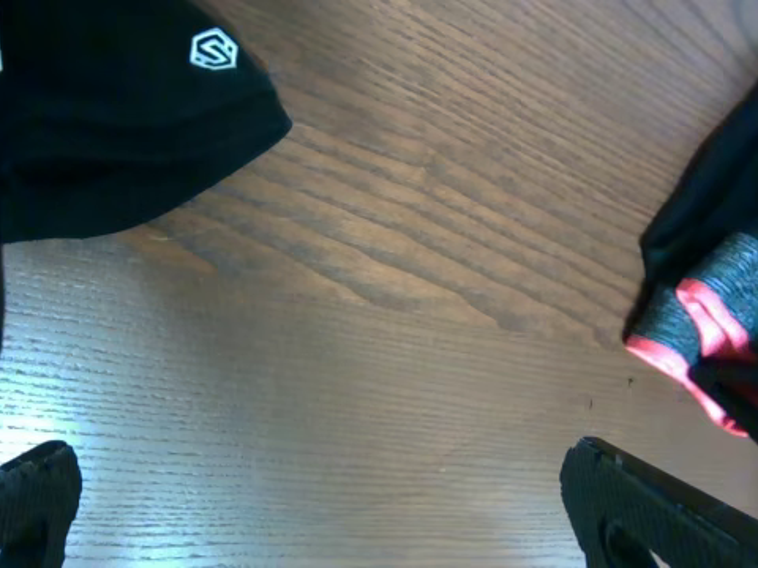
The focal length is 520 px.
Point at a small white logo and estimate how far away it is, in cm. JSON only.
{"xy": [215, 48], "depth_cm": 19.1}
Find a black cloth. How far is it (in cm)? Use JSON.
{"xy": [57, 149], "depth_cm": 16.8}
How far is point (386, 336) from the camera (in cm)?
25.5
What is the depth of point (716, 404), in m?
0.331
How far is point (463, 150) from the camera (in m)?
0.259
